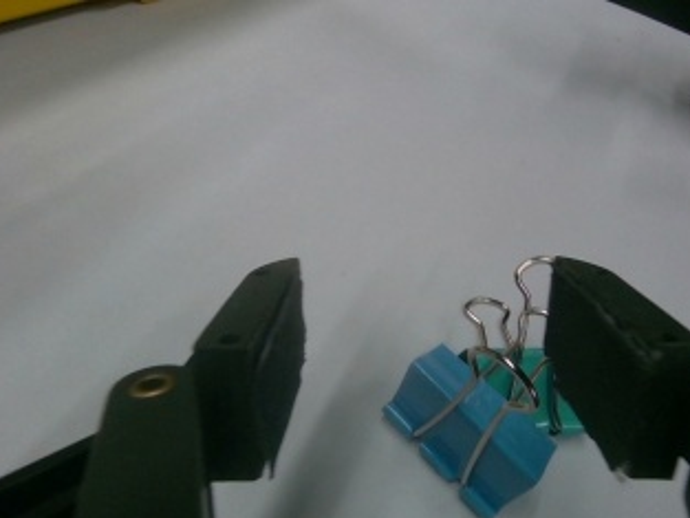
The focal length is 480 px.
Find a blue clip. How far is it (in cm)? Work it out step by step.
Location: (488, 450)
Edges: (421, 358), (534, 481)
Span in the image = sqrt((534 - 421)^2 + (481 - 358)^2) = 167 px
Real span ≈ 4.1 cm
Distance = focal length * real span / span in the image = 480 * 4.1 / 167 = 11.8 cm
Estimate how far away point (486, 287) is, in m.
0.190
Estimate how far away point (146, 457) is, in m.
0.054
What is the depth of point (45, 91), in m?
0.215
